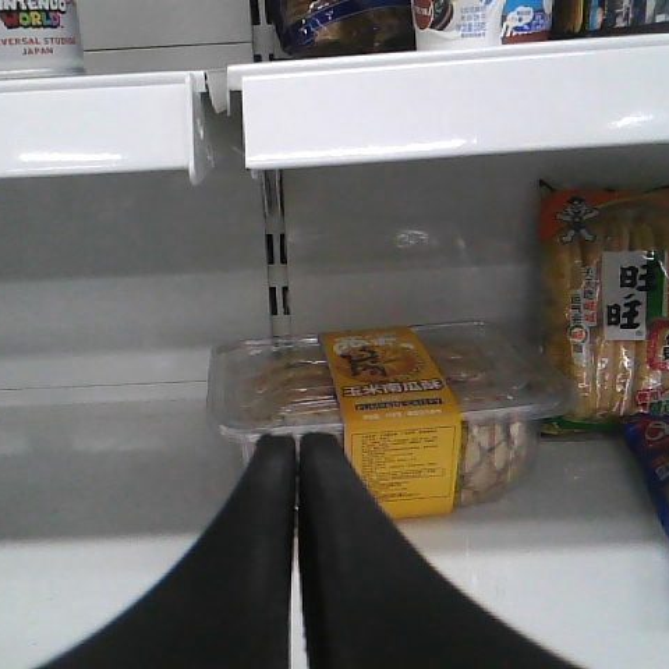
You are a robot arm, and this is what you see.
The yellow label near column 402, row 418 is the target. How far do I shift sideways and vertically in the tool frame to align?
You'd move 2.8 inches to the right and 5.6 inches down.
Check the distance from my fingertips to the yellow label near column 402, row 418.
Around 12.3 inches to the yellow label near column 402, row 418.
